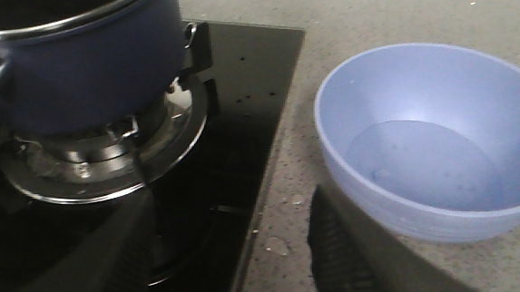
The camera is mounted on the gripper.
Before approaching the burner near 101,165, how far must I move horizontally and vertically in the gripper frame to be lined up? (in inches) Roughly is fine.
left: 4 in, then down: 4 in
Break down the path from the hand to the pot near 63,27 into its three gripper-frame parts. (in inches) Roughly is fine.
left: 4 in, then up: 1 in, then forward: 6 in
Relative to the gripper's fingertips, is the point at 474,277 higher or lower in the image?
lower
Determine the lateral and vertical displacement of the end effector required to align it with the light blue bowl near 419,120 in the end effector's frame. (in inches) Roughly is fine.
right: 6 in, then down: 3 in
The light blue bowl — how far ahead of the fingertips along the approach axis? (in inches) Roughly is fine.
9 in
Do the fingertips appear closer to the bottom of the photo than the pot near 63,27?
yes
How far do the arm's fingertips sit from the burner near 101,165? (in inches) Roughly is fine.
10 in
